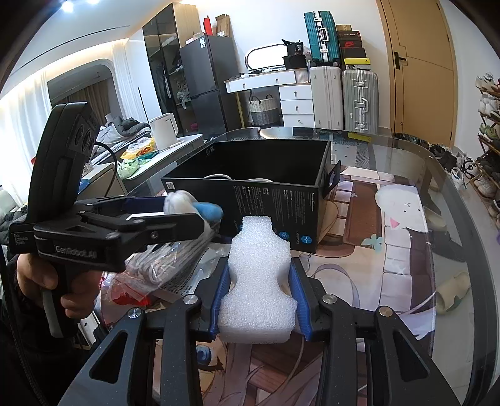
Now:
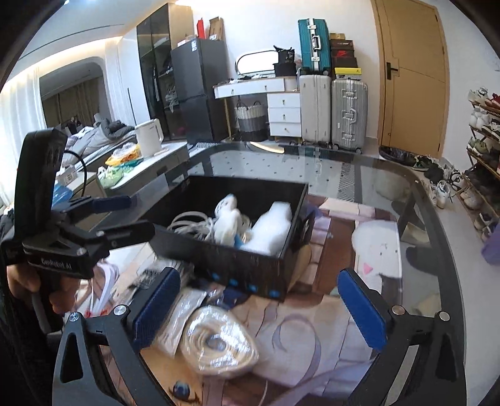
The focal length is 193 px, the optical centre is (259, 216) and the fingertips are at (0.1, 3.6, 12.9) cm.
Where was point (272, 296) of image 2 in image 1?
[304, 244]
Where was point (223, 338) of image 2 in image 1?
[256, 288]
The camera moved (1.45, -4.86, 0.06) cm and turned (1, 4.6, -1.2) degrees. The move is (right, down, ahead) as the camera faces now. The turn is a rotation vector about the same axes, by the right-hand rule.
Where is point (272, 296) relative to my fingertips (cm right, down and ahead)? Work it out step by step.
Match in image 1: (304, 244)
Lens distortion: too large to triangulate
Estimated depth ≈ 17.9 cm
Right of the camera ≈ 1.3 cm
Down from the camera ≈ 8.0 cm
From the fingertips = (right, down, depth) − fingertips = (1.3, 8.0, 17.9) − (0.1, 3.6, 12.9) = (1.2, 4.4, 5.0) cm
Is that point where the fingertips would close? no
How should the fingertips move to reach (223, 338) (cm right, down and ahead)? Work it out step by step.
Match in image 1: (256, 288)
Lens distortion: too large to triangulate
Estimated depth ≈ 13.8 cm
Right of the camera ≈ -3.1 cm
Down from the camera ≈ 10.4 cm
From the fingertips = (right, down, depth) − fingertips = (-3.1, 10.4, 13.8) − (0.1, 3.6, 12.9) = (-3.2, 6.8, 0.9) cm
Is that point where the fingertips would close? no
